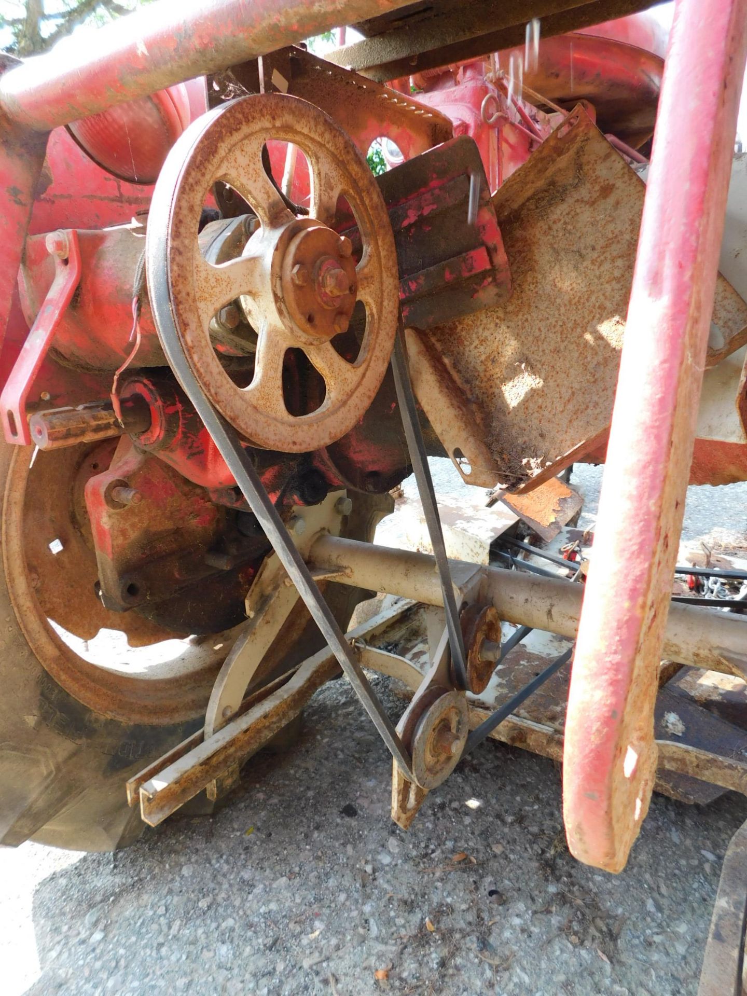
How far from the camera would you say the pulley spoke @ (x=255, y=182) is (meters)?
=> 0.60
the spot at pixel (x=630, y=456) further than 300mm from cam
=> yes
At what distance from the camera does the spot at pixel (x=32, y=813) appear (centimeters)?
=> 86
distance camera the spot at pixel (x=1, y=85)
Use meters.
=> 0.63
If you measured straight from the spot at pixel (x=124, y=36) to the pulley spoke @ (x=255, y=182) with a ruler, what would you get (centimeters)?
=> 14
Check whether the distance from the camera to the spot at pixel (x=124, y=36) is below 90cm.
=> yes
